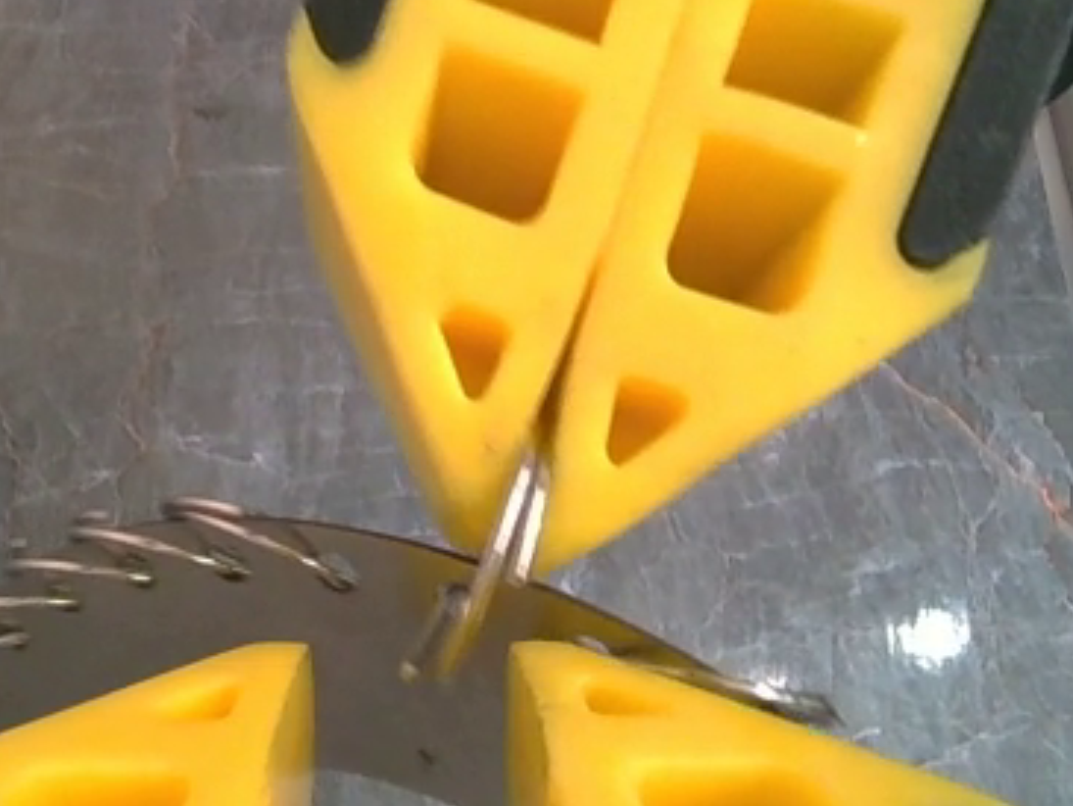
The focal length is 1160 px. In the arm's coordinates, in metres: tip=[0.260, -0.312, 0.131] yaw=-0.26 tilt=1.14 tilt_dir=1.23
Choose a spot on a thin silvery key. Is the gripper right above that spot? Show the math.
Thin silvery key: pixel (504, 545)
Spot straight below the gripper: (383, 747)
Offset right in the picture ≈ 0.003 m
Offset up in the picture ≈ 0.004 m
Picture right, in the arm's axes = (cos(yaw), sin(yaw)) = (cos(-0.26), sin(-0.26)) = (0.966, -0.257)
Picture up, in the arm's axes = (-sin(yaw), cos(yaw)) = (0.257, 0.966)
Move = offset right · picture right + offset up · picture up = 0.003 · (0.966, -0.257) + 0.004 · (0.257, 0.966) = (0.004, 0.003) m
Goal = tip + move = (0.260, -0.312) + (0.004, 0.003) = (0.264, -0.309) m
Length of the move = √(0.004² + 0.003²) = 0.005 m
Lined up (within 0.02 m)? 0.005 < 0.02, so yes
